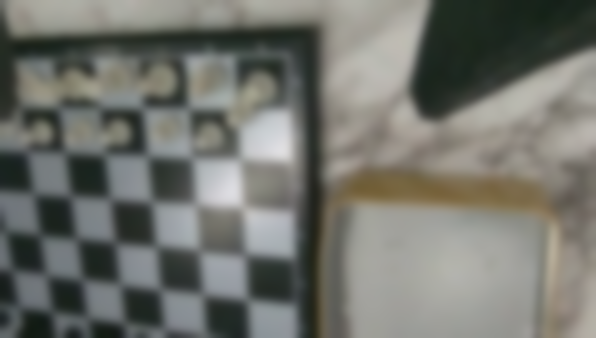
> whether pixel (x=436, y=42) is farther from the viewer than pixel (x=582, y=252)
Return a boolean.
false
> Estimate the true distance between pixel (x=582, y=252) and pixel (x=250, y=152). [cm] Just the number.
19.4
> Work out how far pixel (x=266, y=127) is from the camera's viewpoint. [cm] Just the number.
40.3
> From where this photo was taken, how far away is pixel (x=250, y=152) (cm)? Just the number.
41.0
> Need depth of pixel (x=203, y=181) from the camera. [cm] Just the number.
42.3
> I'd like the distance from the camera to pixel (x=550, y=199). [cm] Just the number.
39.4
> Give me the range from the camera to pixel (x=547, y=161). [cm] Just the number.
38.9
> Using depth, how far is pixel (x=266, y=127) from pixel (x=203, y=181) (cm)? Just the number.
5.6
